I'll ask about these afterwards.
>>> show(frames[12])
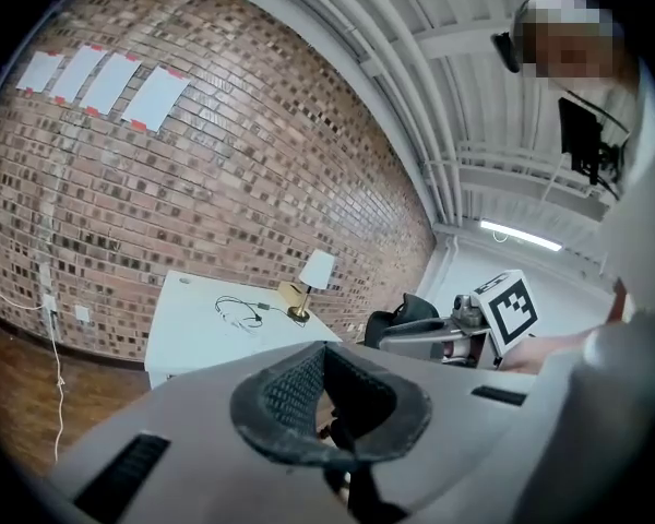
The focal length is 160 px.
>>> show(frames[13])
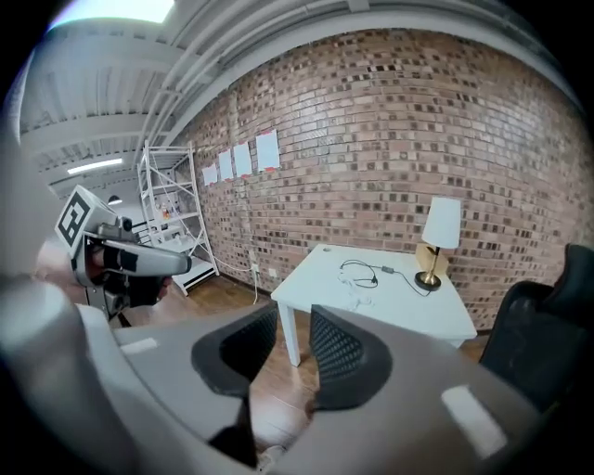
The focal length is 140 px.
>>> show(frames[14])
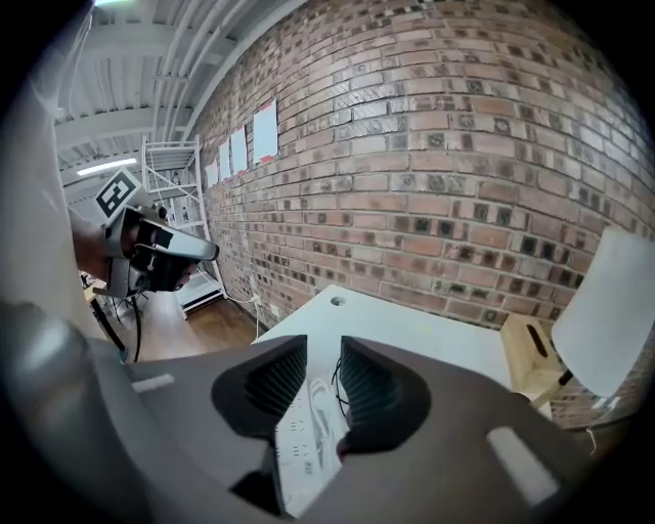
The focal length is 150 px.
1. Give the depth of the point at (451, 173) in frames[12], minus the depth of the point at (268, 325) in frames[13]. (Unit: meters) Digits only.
1.44
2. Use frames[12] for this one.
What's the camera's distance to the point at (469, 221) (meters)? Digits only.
2.55
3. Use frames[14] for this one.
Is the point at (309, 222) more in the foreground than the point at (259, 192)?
Yes.
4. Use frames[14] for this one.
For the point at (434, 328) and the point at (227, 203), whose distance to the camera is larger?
point at (227, 203)
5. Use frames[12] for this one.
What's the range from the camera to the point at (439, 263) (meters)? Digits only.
3.32
